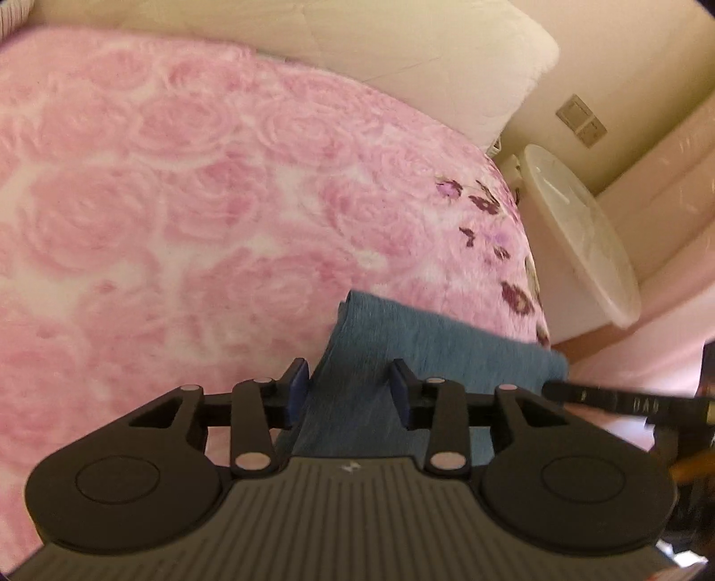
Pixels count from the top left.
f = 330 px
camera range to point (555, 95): 24.6 inches.
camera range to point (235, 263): 9.2 inches.
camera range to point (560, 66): 21.5 inches.
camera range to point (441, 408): 3.4 inches.
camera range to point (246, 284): 9.1 inches.
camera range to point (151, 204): 8.6 inches.
